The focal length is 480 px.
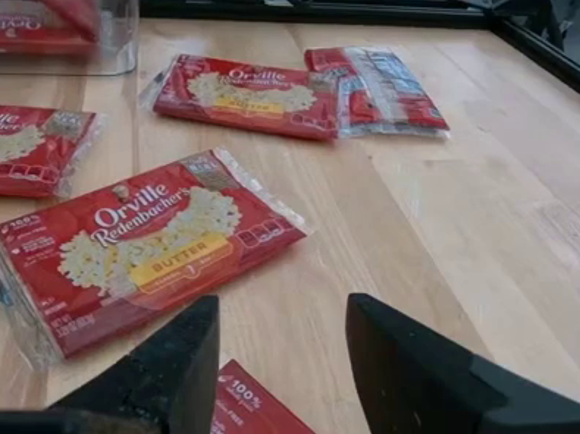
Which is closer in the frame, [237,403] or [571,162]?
[237,403]

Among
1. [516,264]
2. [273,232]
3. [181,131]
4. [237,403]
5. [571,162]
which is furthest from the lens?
[571,162]

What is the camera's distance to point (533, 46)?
0.63 meters

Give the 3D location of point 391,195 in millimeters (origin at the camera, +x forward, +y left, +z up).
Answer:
(364, -74, 16)

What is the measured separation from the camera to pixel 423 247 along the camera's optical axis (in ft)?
1.07

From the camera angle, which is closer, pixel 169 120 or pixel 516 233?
pixel 516 233

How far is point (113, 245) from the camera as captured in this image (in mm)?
263

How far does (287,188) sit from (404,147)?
12.6cm

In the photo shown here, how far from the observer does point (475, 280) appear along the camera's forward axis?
1.018 feet

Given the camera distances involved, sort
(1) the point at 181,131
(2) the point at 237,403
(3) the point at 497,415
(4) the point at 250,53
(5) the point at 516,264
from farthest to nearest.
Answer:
(4) the point at 250,53 → (1) the point at 181,131 → (5) the point at 516,264 → (2) the point at 237,403 → (3) the point at 497,415

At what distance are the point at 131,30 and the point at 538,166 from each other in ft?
1.24

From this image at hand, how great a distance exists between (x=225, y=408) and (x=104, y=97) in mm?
314

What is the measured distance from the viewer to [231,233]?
0.28m

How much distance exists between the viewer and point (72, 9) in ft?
1.34

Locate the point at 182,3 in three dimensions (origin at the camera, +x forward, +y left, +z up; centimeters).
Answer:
(57.0, 13.1, 25.9)

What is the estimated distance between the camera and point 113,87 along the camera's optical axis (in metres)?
0.42

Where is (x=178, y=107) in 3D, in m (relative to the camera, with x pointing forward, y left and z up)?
(0.394, 0.095, 0.092)

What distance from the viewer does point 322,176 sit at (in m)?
0.37

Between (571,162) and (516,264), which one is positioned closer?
(516,264)

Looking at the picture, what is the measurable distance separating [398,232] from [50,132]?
0.26 m

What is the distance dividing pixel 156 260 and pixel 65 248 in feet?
0.17

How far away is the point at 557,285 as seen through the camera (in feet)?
1.05

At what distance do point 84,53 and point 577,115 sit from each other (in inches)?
19.48
